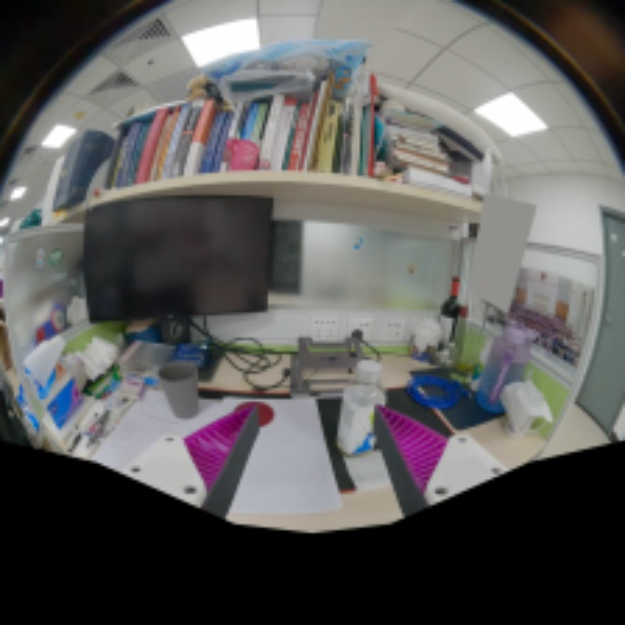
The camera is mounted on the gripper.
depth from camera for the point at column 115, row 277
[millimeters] 477 mm
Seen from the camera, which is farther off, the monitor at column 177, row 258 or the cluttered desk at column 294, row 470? The monitor
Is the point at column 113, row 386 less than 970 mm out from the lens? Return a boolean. True
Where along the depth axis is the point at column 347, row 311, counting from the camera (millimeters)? 776 mm
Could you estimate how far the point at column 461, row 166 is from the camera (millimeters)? 530 mm
